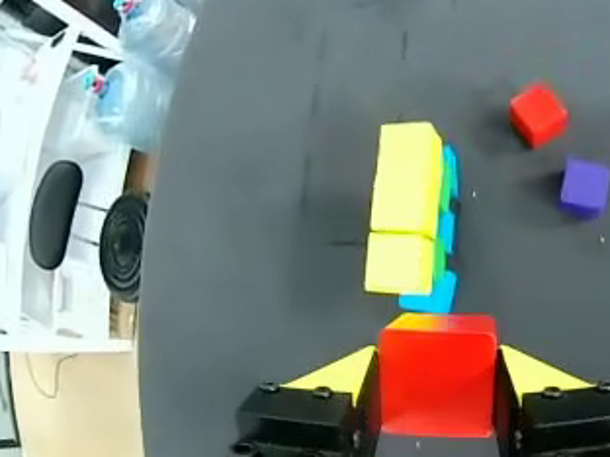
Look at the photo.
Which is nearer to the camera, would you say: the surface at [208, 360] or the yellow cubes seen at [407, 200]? the yellow cubes seen at [407, 200]
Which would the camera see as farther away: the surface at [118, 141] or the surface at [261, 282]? the surface at [118, 141]
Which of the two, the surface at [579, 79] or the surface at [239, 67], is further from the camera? the surface at [239, 67]
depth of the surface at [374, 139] 33.2 cm
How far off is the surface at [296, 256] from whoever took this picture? 35.2 cm
